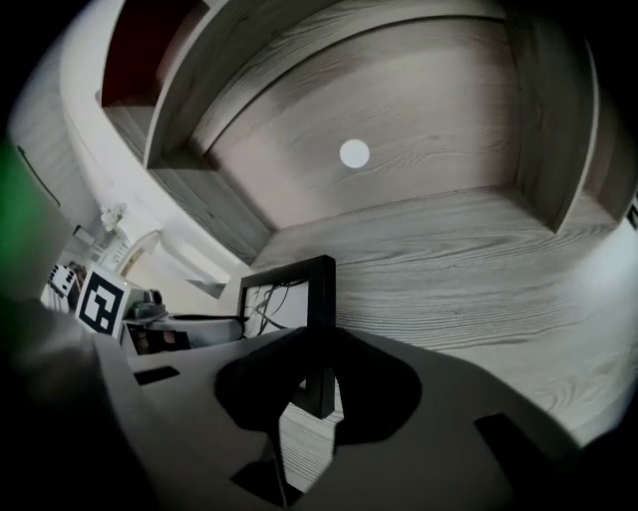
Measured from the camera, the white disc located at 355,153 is 220 millimetres away.
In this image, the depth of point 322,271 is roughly 111 millimetres.
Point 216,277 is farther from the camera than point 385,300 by 855 millimetres.
